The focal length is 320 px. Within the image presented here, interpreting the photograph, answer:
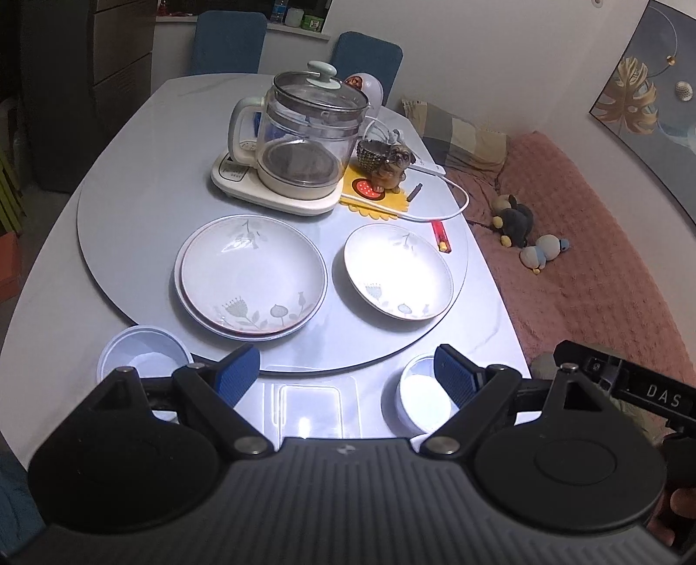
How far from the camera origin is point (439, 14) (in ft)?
4.258

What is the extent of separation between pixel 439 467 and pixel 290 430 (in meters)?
0.346

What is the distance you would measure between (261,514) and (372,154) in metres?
0.673

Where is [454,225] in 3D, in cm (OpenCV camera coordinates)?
(23.7, -10.5, 69.1)

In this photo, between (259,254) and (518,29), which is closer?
(259,254)

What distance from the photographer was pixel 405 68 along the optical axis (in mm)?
1559

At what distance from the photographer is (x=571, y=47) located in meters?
1.307

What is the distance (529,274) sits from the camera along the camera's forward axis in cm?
137.1

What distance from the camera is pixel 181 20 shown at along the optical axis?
115.7 cm

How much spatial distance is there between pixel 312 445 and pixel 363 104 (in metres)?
0.483

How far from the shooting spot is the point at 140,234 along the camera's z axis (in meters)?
0.428

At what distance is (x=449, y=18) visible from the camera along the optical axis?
1311 millimetres

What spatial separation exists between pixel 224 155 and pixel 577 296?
1.505m

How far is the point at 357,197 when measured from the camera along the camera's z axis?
2.085 feet

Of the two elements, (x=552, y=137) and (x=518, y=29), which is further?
(x=552, y=137)

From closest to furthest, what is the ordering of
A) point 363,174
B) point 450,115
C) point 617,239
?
point 363,174 → point 617,239 → point 450,115

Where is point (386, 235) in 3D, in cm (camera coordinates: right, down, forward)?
(6.7, -6.4, 55.6)

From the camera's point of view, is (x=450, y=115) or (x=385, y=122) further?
(x=450, y=115)

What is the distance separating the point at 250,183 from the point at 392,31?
149.8cm

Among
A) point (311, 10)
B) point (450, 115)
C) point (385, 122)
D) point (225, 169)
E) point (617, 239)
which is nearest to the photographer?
point (225, 169)

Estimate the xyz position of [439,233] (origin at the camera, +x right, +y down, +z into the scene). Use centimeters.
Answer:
(18.6, -8.0, 64.4)

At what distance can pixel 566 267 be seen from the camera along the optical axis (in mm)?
1325

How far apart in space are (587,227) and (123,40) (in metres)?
2.403
